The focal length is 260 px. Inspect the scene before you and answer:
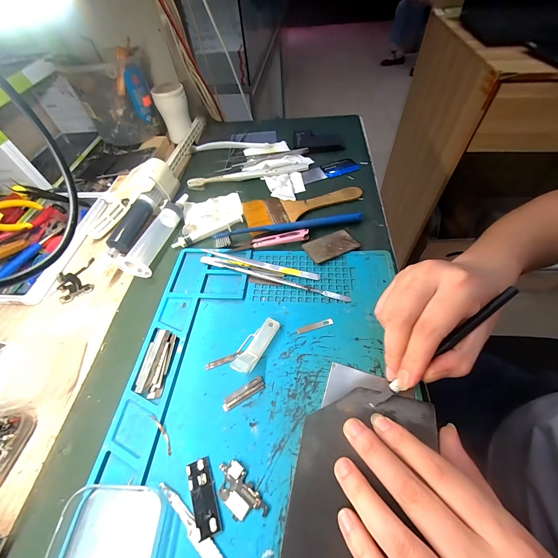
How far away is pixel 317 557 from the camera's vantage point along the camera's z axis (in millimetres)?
152

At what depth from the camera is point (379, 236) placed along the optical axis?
31.1 cm

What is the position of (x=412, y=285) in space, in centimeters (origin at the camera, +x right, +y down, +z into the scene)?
(10.5, 0.5, 20.3)

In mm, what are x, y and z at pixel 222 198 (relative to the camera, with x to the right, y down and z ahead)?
(-82, -118, 378)

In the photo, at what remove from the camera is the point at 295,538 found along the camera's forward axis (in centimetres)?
15.8

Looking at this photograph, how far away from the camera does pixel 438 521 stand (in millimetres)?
142

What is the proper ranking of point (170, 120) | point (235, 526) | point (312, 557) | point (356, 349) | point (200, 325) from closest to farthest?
point (312, 557) → point (235, 526) → point (356, 349) → point (200, 325) → point (170, 120)

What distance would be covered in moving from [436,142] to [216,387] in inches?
39.68

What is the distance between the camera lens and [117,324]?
26.9 centimetres

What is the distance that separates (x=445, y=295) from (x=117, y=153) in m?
0.553

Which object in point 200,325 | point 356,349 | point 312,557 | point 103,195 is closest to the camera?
point 312,557

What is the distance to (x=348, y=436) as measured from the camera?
191mm

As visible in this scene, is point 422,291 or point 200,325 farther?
point 200,325

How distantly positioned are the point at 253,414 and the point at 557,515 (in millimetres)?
284

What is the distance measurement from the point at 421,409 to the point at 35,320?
1.266ft

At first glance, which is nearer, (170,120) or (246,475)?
(246,475)

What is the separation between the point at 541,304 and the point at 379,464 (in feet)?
3.638

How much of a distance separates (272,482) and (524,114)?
2.660ft

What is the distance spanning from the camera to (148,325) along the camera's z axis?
0.883 ft

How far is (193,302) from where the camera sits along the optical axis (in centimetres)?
27.4

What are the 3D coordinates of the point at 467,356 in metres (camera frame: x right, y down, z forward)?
(0.137, 0.056, 0.188)

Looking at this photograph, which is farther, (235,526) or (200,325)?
(200,325)

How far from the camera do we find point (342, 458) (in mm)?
185
